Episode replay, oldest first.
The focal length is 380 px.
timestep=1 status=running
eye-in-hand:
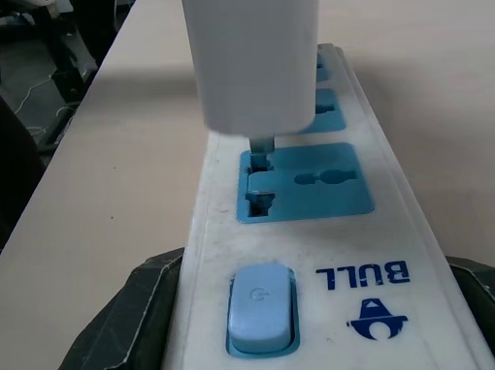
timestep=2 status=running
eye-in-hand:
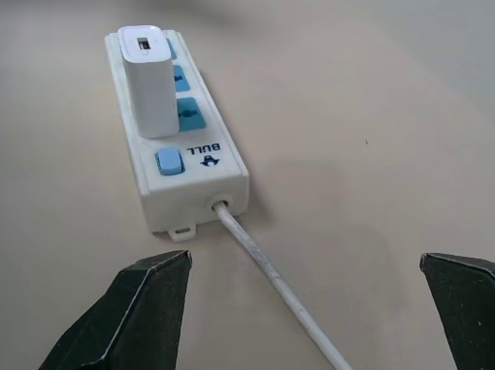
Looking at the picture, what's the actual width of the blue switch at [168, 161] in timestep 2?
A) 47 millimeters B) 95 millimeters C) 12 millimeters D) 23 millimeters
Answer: C
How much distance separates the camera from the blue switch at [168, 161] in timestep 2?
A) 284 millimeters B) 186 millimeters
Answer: B
